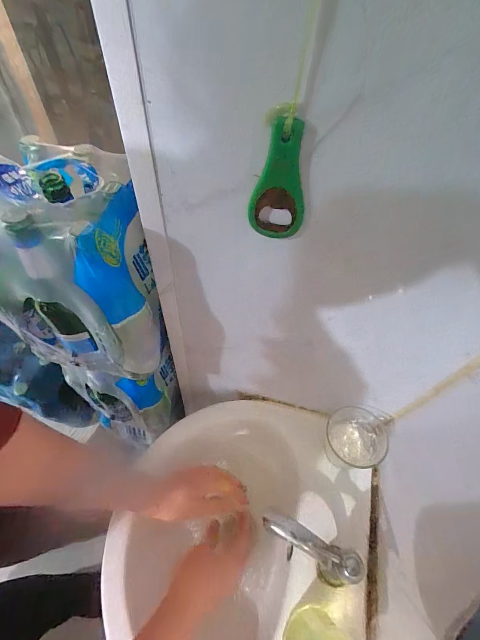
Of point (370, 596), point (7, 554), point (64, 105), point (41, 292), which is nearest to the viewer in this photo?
point (41, 292)

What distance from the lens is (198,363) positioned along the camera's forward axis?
52.1 cm

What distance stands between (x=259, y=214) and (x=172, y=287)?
0.552 ft

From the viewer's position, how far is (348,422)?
0.487m

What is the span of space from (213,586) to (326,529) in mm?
174

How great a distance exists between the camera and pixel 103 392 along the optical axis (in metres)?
0.546

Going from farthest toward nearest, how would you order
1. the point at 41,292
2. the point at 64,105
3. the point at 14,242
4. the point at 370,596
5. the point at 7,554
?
the point at 7,554
the point at 64,105
the point at 370,596
the point at 41,292
the point at 14,242

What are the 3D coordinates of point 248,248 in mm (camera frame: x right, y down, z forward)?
(8, -68, 292)

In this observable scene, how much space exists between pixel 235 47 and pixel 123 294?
0.790 feet

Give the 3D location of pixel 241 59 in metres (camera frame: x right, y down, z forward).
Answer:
(0.001, -0.159, 0.188)

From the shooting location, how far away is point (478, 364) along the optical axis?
0.329 m

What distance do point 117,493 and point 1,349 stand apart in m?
0.472

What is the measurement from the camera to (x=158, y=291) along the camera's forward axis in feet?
1.307

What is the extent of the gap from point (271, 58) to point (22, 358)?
2.374ft

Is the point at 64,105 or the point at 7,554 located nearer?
the point at 64,105

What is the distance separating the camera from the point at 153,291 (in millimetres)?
408

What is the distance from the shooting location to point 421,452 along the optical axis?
45.4cm

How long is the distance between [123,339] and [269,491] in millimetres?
358

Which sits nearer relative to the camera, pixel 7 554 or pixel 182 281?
pixel 182 281

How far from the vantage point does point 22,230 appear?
0.292 metres

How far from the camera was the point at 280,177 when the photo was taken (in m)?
0.228

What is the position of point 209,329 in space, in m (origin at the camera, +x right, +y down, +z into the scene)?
(-0.043, 0.014, 0.432)

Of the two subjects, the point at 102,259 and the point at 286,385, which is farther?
the point at 286,385
